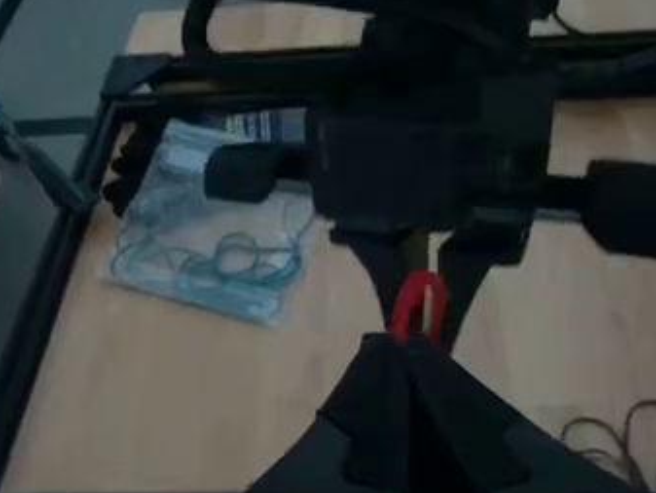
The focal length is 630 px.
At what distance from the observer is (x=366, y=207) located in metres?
0.20

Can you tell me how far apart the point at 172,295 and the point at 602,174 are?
0.36m

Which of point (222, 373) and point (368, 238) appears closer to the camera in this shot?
point (368, 238)

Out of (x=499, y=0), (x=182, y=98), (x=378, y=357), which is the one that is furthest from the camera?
(x=182, y=98)

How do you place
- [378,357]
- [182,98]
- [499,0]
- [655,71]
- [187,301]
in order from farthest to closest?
[182,98] → [655,71] → [187,301] → [499,0] → [378,357]

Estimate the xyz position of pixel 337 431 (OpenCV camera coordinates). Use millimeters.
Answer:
(1, 21, 70)

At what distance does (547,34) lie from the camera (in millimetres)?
621

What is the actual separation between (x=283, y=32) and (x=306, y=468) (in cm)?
67.2

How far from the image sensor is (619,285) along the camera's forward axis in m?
0.46

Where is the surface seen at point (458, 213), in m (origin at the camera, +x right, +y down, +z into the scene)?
(0.040, -0.010, 0.193)

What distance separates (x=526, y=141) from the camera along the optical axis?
197 millimetres

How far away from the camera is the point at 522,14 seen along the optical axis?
0.692ft

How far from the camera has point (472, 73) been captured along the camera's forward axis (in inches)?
7.60

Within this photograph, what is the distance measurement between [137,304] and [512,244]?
351 millimetres

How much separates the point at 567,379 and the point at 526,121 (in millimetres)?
276

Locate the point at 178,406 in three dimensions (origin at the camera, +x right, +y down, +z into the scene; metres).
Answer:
(-0.104, 0.111, 0.441)

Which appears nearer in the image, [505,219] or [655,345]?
[505,219]

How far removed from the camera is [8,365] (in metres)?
0.46

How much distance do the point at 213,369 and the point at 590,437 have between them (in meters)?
0.26

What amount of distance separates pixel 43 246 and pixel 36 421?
150 mm

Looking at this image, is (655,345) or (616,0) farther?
(616,0)

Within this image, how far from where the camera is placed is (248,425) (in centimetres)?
42.6

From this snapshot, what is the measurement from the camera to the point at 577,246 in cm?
48.1
